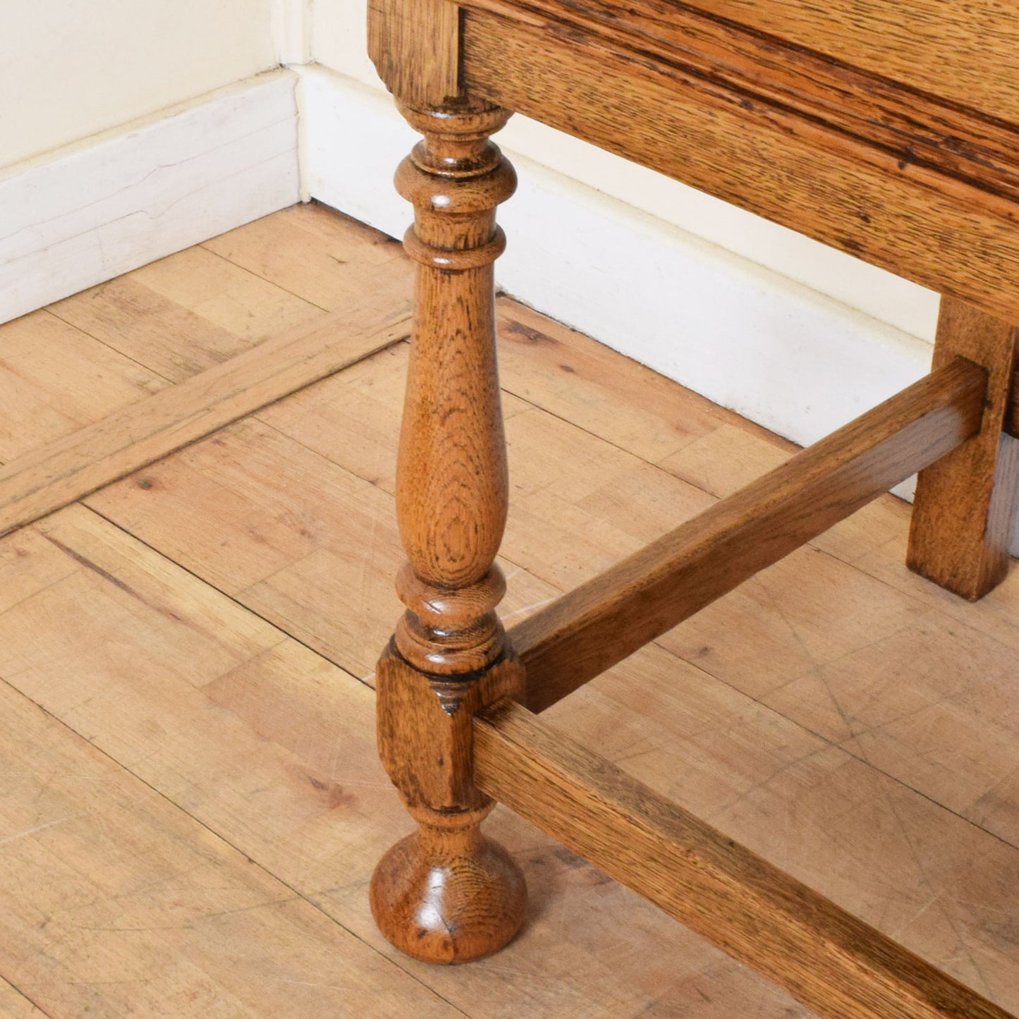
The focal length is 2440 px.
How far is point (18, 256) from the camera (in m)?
1.721
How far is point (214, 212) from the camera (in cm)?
186.0
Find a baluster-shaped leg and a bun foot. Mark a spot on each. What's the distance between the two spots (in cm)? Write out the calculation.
Baluster-shaped leg: pixel (450, 558), depth ≈ 116.8 cm
Bun foot: pixel (448, 892), depth ≈ 125.1 cm
Offset across the image ≈ 17.3 cm
Depth offset = 125.1 − 116.8 = 8.3 cm
Distance = √(offset across the image² + depth offset²) = √(17.3² + 8.3²) = 19.2 cm
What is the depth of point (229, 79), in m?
1.840
